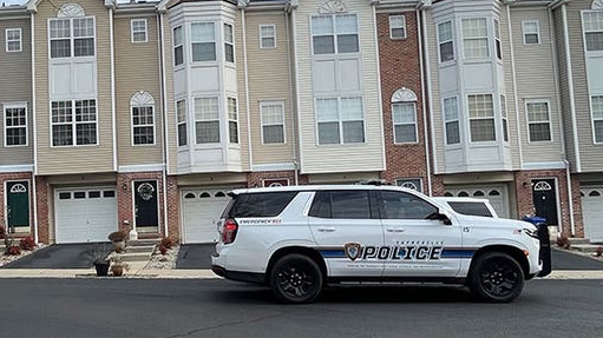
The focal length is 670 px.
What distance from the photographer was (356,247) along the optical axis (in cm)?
1134

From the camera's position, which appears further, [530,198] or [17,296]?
[530,198]

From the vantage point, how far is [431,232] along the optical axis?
37.8ft

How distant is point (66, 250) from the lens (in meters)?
21.6

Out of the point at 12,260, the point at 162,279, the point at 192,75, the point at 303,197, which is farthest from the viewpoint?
the point at 192,75

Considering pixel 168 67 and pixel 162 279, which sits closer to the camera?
pixel 162 279

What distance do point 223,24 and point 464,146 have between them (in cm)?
944

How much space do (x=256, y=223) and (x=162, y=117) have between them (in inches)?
535

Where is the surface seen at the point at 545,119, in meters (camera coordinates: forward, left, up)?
(25.96, -8.54, 1.83)

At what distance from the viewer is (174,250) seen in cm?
2184

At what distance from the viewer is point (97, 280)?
15.2 meters

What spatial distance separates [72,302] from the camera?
1118cm

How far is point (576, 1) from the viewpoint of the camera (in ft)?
86.0

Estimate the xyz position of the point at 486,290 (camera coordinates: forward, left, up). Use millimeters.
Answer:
(11698, -2911, -1958)

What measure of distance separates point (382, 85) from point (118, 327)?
17.8 m

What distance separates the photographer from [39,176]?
75.0ft

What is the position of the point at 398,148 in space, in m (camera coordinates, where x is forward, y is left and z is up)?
(25.00, -3.31, 0.75)

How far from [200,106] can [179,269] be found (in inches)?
299

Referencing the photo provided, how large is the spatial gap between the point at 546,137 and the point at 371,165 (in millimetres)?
6382

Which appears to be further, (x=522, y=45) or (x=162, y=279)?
(x=522, y=45)

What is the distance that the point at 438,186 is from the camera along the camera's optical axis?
2524 centimetres

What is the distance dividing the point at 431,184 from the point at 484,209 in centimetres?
1141

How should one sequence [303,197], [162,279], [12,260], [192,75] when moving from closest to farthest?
[303,197], [162,279], [12,260], [192,75]
